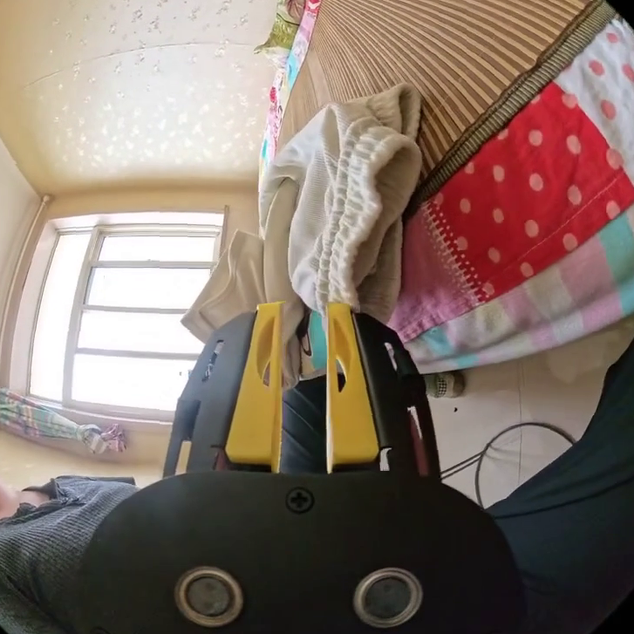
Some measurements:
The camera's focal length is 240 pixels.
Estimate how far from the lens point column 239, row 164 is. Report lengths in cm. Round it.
About 207 cm
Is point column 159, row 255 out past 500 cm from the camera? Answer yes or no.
No
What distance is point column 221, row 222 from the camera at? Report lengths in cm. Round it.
About 241 cm
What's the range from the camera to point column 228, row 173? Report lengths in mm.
About 2163 mm
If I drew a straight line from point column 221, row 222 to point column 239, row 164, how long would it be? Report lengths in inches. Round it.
About 26 in
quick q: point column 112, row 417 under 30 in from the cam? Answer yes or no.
No
